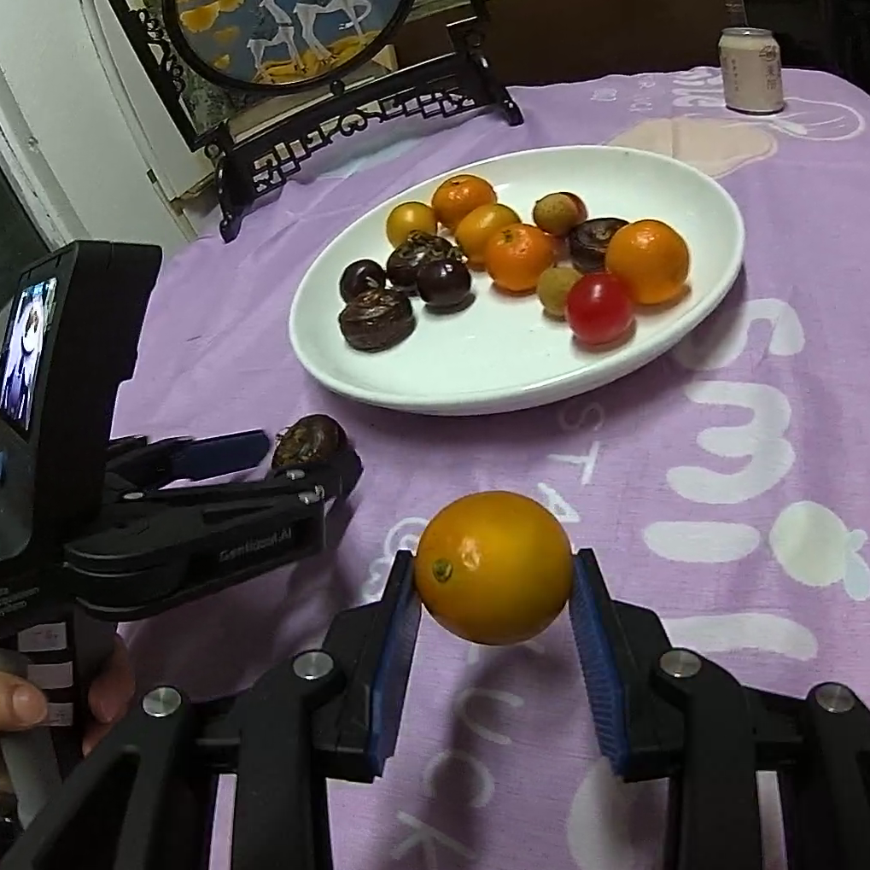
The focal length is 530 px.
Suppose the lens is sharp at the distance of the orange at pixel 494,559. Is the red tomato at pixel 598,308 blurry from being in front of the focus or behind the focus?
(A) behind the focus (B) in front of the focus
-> A
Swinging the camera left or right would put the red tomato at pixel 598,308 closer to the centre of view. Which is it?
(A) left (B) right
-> B
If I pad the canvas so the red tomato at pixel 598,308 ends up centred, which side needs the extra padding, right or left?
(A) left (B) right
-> B
